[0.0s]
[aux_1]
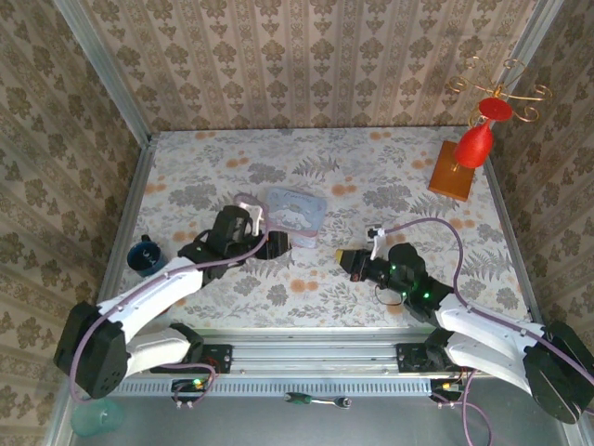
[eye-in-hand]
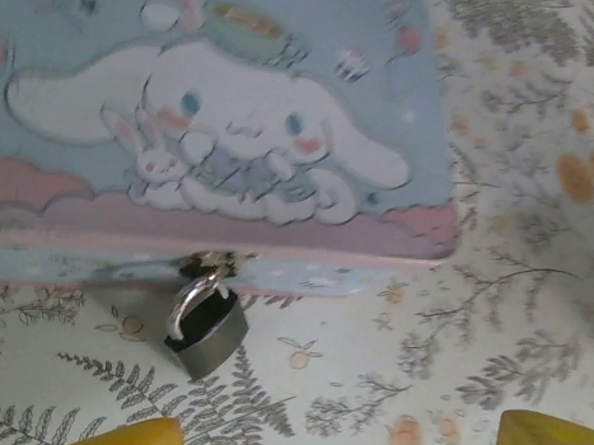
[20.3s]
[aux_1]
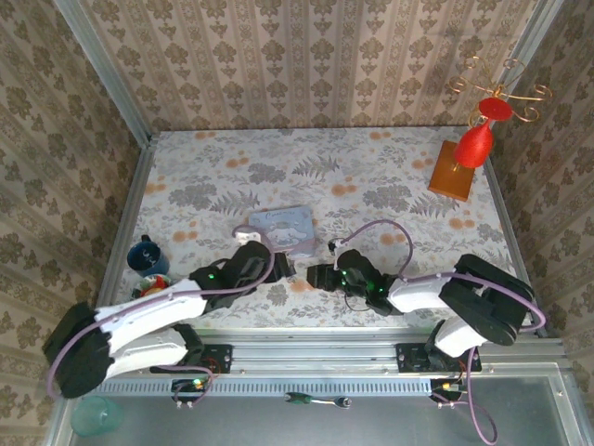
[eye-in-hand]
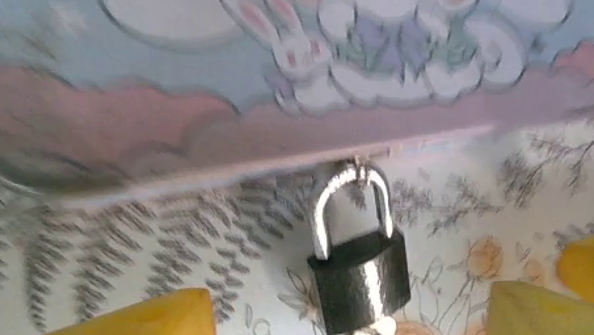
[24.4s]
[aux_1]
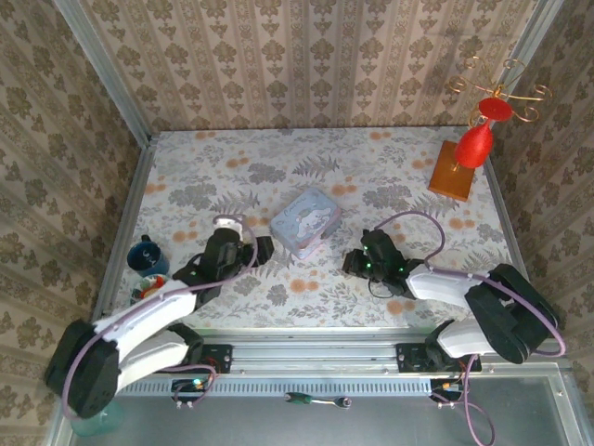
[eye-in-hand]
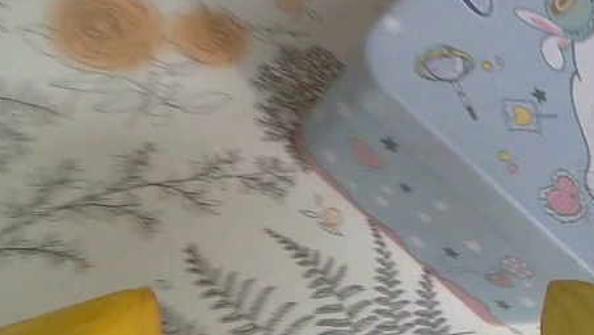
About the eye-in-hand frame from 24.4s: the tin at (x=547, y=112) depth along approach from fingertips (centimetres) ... 8
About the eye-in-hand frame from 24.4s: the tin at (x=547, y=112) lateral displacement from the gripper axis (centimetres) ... right by 7
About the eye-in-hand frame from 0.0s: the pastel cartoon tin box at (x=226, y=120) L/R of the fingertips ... left
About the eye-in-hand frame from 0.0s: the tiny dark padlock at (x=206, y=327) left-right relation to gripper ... left
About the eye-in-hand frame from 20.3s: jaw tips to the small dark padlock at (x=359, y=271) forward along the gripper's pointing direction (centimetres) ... 5
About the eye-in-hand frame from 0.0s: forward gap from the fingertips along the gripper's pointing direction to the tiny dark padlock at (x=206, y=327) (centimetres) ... 8
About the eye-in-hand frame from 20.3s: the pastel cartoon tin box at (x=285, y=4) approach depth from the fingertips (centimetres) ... 5
